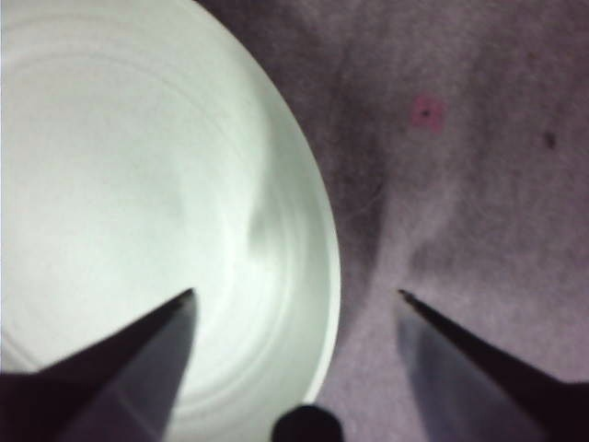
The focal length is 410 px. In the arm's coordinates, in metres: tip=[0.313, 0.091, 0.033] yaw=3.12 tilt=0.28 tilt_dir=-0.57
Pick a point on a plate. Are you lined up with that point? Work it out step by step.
Plate: pixel (160, 174)
Going straight down, the gripper lands at: (318, 270)
Gap right in the image ≈ -0.065 m
Gap up in the image ≈ 0.035 m
Image right, in the arm's axes = (cos(yaw), sin(yaw)) = (cos(3.12), sin(3.12)) = (-1.000, 0.022)
Image up, in the arm's axes = (-sin(yaw), cos(yaw)) = (-0.022, -1.000)
Move = gap right × image right + gap up × image up = -0.065 × (-1.000, 0.022) + 0.035 × (-0.022, -1.000) = (0.064, -0.036) m
New position = tip + move = (0.313, 0.091) + (0.064, -0.036) = (0.377, 0.055) m
Distance to move = √(0.064² + (-0.036)²) = 0.073 m
Lined up (within 0.02 m)? 0.073 ≥ 0.02, so no
